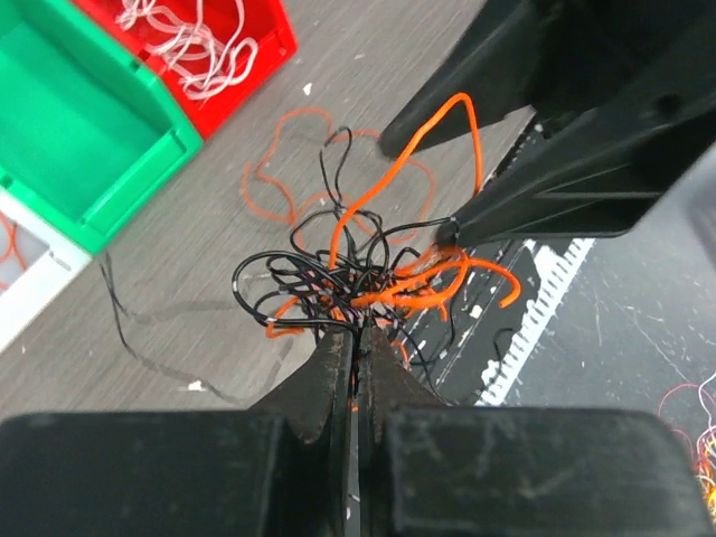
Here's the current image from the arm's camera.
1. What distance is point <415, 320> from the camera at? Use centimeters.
45.2 centimeters.
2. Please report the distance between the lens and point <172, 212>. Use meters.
0.400 meters.
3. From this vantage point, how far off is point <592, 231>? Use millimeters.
188 millimeters.
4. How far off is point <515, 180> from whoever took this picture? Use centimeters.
15.8 centimeters.
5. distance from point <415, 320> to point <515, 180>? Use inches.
12.0 inches.
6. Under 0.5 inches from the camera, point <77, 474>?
Nope.
